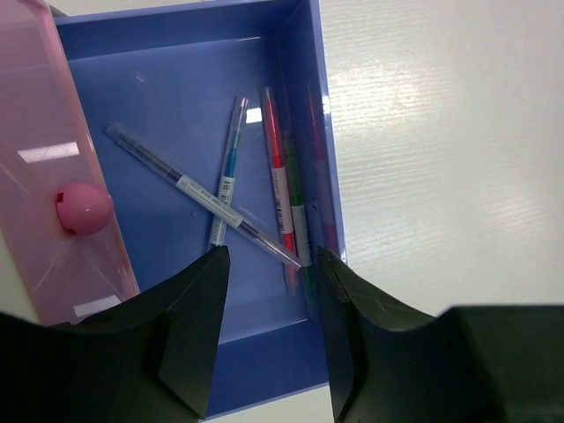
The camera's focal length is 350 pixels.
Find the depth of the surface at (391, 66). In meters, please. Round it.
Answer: Looks like 0.24 m.
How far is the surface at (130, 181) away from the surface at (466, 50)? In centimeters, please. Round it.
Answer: Somewhere around 26 cm.
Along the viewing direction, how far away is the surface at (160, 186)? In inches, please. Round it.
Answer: The depth is 9 in.
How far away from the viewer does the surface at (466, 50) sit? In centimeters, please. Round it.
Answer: I'd estimate 25 cm.
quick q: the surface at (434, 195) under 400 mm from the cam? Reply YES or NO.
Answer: YES.
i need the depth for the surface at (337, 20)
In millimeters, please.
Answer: 230 mm.
